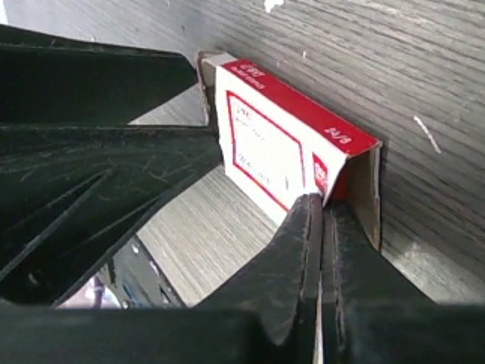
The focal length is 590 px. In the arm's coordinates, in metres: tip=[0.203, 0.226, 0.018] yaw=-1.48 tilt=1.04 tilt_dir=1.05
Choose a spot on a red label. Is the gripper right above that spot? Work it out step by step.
Red label: at (328, 124)
Going straight down, the gripper lands at: (354, 199)
Error right in the picture: about -0.002 m
Error up in the picture: about 0.021 m
Picture right, in the arm's axes = (cos(yaw), sin(yaw)) = (cos(-1.48), sin(-1.48)) = (0.091, -0.996)
Picture up, in the arm's axes = (-sin(yaw), cos(yaw)) = (0.996, 0.091)
Move = error right * picture right + error up * picture up = -0.002 * (0.091, -0.996) + 0.021 * (0.996, 0.091) = (0.021, 0.004) m
Goal = tip + move = (0.203, 0.226) + (0.021, 0.004) = (0.224, 0.230) m
Distance to move = sqrt(0.021^2 + 0.004^2) = 0.021 m
Lined up (within 0.02 m)? 0.021 >= 0.02, so no
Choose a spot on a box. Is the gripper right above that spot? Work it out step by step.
Box: at (287, 148)
Going straight down, the gripper lands at: (354, 199)
Error right in the picture: about -0.013 m
Error up in the picture: about 0.012 m
Picture right, in the arm's axes = (cos(yaw), sin(yaw)) = (cos(-1.48), sin(-1.48)) = (0.091, -0.996)
Picture up, in the arm's axes = (-sin(yaw), cos(yaw)) = (0.996, 0.091)
Move = error right * picture right + error up * picture up = -0.013 * (0.091, -0.996) + 0.012 * (0.996, 0.091) = (0.011, 0.014) m
Goal = tip + move = (0.203, 0.226) + (0.011, 0.014) = (0.214, 0.240) m
Distance to move = sqrt(0.011^2 + 0.014^2) = 0.018 m
Lined up (within 0.02 m)? 0.018 < 0.02, so yes
